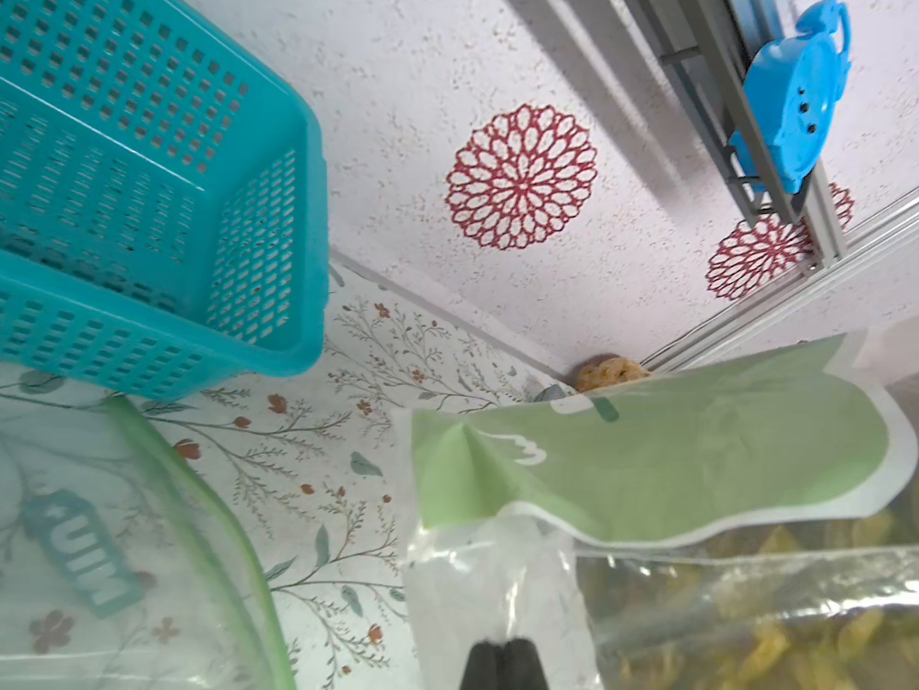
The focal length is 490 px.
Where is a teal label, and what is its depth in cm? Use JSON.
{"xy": [63, 524], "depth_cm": 23.9}
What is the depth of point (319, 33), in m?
0.376
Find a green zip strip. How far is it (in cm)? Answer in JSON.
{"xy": [265, 646], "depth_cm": 27.8}
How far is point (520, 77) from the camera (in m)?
0.437
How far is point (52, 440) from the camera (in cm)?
25.1
